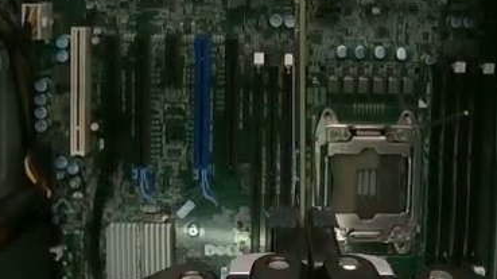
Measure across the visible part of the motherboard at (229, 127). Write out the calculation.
Actual size ~ 29.8 cm
Edges: (50, 144), (474, 105)
Apparent size = sqrt((474 - 50)**2 + (144 - 105)**2) = 426 px
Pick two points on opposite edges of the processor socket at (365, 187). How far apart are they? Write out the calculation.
Actual size ~ 8.4 cm
Edges: (364, 243), (368, 124)
Apparent size = sqrt((368 - 364)**2 + (243 - 124)**2) = 119 px
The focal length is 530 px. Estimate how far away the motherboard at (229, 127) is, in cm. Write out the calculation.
Depth = focal length * actual size / apparent size = 530 * 29.8 / 426 = 37.1 cm
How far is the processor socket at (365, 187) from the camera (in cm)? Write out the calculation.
Depth = focal length * actual size / apparent size = 530 * 8.4 / 119 = 37.4 cm
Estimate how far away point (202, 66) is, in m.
0.365
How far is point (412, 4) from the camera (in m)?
0.374
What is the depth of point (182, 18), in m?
0.368
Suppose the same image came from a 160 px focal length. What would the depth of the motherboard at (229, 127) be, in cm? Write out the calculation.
Depth = focal length * actual size / apparent size = 160 * 29.8 / 426 = 11.2 cm
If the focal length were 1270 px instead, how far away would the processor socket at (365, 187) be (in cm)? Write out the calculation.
Depth = focal length * actual size / apparent size = 1270 * 8.4 / 119 = 89.6 cm
